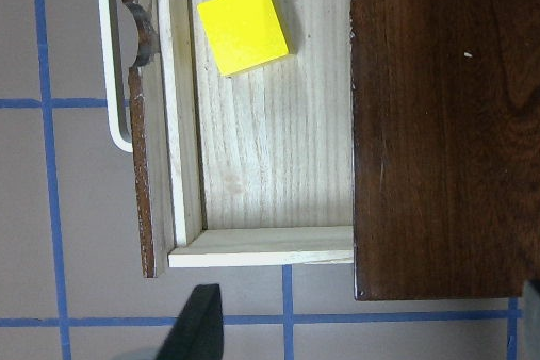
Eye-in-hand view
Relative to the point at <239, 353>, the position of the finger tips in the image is higher.
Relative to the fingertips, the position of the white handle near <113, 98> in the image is higher.
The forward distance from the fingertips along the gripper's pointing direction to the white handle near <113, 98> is 12.7 inches.
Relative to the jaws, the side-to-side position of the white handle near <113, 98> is 8.9 inches to the left.
